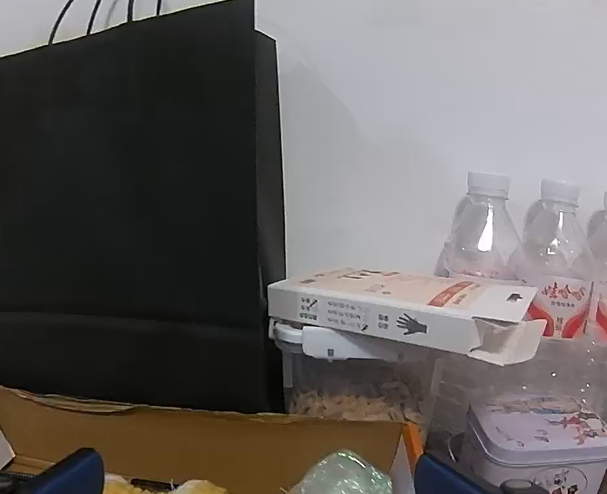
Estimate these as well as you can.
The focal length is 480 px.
Operator: In this picture, how far from the camera is the spot at column 534, row 118, in cm? Tell me briefly.
Robot: Approximately 36 centimetres.
Operator: Tell me which of the spot at column 455, row 487 and the spot at column 262, row 118 sits nearer to the lens. Answer in a sentence.
Robot: The spot at column 455, row 487 is closer to the camera.
Operator: Distance, the spot at column 534, row 118 to the spot at column 485, row 171, in cm? Tell me briefly.
Robot: Best guess: 7 centimetres.
Operator: Say the depth of the spot at column 293, row 136. Report lengths in cm. Tell me briefly.
Robot: 38 centimetres.
Operator: For this photo, is the spot at column 485, row 171 or the spot at column 312, row 431 closer to the camera? Answer in a sentence.
Robot: The nearer one is the spot at column 312, row 431.
Operator: Quick one: depth of the spot at column 223, row 398, in cm? Answer in a sentence.
Robot: Its depth is about 29 centimetres.
Operator: Calculate the distance from the spot at column 223, row 398 to the spot at column 262, row 118. Report lengths in cm. Tell me briefly.
Robot: Roughly 17 centimetres.
